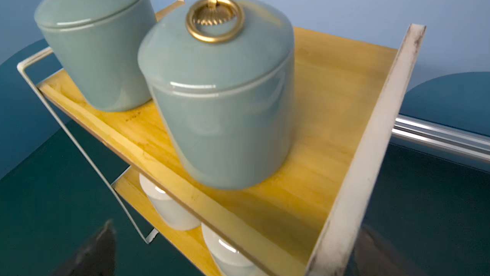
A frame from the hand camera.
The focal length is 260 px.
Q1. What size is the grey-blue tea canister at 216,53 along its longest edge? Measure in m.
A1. around 0.091 m

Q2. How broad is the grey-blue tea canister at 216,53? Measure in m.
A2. around 0.064 m

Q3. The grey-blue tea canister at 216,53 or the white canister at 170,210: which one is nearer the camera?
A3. the grey-blue tea canister

